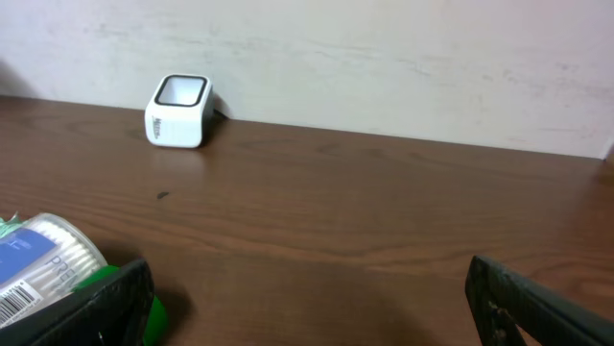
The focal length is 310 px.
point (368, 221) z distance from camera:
38 cm
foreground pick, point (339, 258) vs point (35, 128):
point (339, 258)
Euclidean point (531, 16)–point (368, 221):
43 cm
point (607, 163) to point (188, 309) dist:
77 cm
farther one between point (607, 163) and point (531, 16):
point (607, 163)
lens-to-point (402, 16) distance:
51 cm
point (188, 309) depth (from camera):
26 cm
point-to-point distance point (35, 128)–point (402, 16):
64 cm
